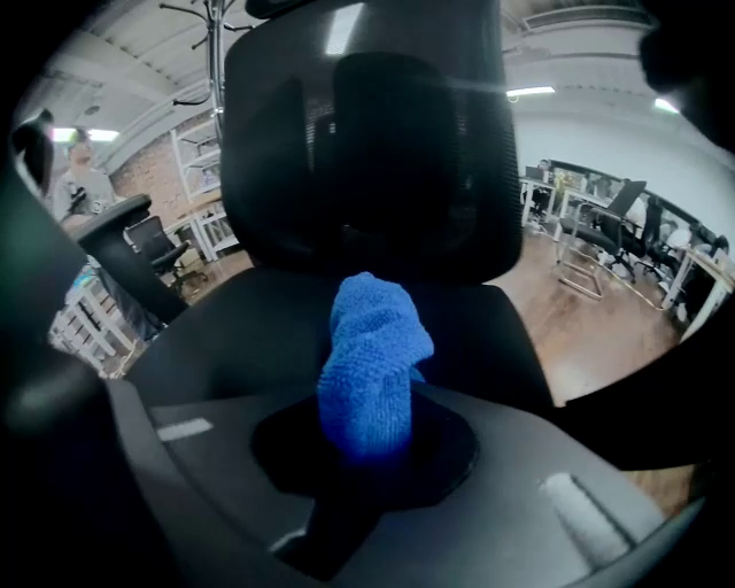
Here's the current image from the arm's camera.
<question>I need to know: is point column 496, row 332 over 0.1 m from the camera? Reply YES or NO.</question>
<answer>YES</answer>
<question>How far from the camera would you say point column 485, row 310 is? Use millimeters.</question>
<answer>190 mm</answer>
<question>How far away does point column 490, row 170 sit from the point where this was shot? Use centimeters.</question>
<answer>13.6 cm</answer>
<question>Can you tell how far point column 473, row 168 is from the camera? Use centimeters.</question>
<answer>14.3 cm</answer>
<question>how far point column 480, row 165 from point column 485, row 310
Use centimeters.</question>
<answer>16.4 cm</answer>
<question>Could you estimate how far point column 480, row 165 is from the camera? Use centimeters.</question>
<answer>13.8 cm</answer>
